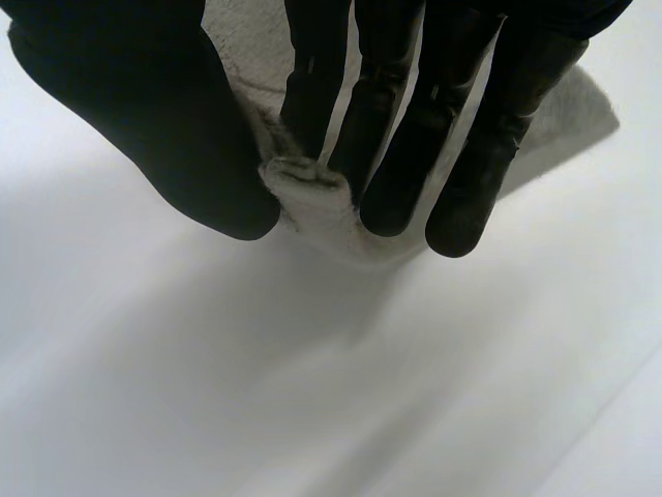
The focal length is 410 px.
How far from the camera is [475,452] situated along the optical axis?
0.999 ft

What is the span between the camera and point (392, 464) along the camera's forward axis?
293mm

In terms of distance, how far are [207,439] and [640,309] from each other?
1.210ft

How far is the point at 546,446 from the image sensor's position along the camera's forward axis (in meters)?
0.315

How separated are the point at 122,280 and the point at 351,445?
20.0 cm

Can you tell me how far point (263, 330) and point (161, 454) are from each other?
0.104 meters

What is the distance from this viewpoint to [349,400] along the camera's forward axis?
11.61 inches

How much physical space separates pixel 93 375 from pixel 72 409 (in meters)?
0.024

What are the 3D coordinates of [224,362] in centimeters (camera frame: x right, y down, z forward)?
(-7.2, 8.3, 28.6)

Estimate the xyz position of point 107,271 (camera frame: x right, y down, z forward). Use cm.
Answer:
(-15.5, 1.9, 28.5)

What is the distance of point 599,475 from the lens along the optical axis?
31.8 centimetres

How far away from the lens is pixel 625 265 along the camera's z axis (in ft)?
1.161

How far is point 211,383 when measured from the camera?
0.282 metres

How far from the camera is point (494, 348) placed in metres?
0.320

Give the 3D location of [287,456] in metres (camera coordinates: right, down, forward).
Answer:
(-0.028, 0.147, 0.282)

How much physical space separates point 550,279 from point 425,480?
190mm

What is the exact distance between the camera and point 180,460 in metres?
0.271

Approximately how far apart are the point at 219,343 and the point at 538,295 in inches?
10.07
